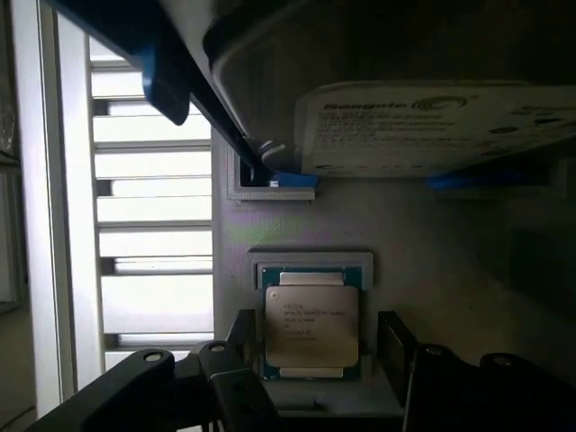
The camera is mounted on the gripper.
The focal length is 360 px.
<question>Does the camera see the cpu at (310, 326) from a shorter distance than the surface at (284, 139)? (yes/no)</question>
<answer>No</answer>
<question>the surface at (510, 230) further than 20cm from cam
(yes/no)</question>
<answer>No</answer>
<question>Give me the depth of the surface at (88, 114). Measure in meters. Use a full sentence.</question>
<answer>The camera sees the surface at (88, 114) at a depth of 0.177m.</answer>
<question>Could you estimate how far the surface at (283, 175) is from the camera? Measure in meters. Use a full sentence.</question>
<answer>The camera sees the surface at (283, 175) at a depth of 0.158m.</answer>
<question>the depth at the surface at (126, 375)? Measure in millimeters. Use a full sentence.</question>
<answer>The surface at (126, 375) is at a depth of 87mm.</answer>
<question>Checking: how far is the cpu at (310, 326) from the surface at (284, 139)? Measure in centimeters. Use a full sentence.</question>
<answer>The vector from the cpu at (310, 326) to the surface at (284, 139) has a length of 10.1cm.</answer>
